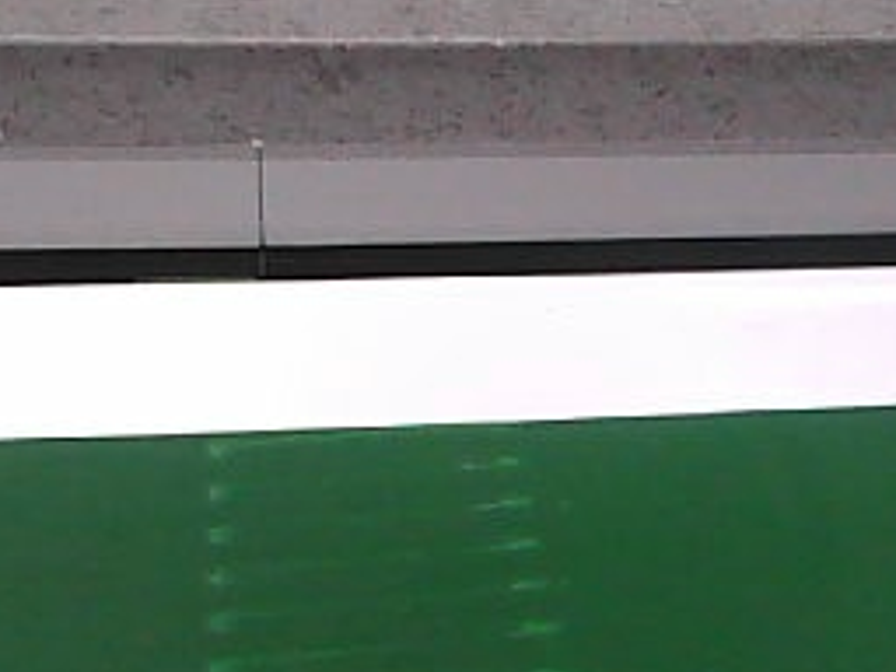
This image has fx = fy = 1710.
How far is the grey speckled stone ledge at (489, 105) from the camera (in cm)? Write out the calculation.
True size ≈ 3.4 cm
Edges: (489, 46), (490, 144)
Size in the image = √((490 - 489)² + (144 - 46)²) = 98 px
Distance from the camera = focal length · true size / size in the image = 1710 · 3.4 / 98 = 59.3 cm
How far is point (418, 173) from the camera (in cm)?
60.3
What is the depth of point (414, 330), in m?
0.599
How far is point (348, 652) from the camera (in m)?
0.391
